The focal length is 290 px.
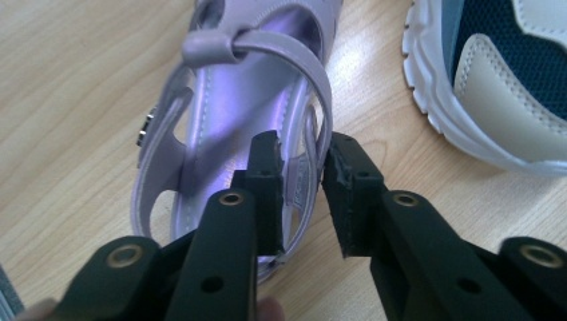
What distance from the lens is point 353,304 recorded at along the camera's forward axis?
0.441 feet

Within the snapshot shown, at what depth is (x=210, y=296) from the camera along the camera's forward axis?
0.049 meters

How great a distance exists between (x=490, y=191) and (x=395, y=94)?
6.8 centimetres

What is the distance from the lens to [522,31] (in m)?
0.108

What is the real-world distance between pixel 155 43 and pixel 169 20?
16 millimetres

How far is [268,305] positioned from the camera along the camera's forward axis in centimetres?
13.3

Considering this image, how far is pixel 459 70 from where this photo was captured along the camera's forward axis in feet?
0.397

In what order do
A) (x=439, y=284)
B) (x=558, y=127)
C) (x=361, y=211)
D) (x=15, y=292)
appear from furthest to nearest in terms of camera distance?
(x=15, y=292)
(x=558, y=127)
(x=361, y=211)
(x=439, y=284)

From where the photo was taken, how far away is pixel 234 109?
0.142 m

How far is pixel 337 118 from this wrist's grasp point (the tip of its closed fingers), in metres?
0.053

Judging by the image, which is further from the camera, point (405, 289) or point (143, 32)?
point (143, 32)

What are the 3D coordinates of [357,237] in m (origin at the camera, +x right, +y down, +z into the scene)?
(0.021, 0.022, 0.083)

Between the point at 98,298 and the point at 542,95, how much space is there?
146 millimetres

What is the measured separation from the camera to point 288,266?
13.8cm

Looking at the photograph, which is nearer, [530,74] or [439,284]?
[439,284]

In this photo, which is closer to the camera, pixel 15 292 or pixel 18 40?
pixel 15 292

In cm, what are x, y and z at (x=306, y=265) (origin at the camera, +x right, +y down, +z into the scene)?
(1.1, 5.0, 13.8)

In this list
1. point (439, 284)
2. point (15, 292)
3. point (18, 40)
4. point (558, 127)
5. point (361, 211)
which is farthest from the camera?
point (18, 40)

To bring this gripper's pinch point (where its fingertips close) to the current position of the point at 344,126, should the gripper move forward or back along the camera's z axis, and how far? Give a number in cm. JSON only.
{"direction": "forward", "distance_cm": 4.3}

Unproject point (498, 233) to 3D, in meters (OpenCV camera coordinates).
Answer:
(0.104, 0.035, 0.140)

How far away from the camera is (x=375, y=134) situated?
15.0 centimetres

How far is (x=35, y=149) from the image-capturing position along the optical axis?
15.1 cm

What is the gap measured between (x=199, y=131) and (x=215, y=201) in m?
0.071

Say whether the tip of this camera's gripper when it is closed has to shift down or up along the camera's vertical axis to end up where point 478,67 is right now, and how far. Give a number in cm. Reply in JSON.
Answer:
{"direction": "up", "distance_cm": 3.3}

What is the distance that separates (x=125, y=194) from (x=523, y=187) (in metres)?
0.200

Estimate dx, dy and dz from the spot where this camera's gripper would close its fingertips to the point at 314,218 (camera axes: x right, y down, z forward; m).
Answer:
(0.011, 0.033, 0.034)
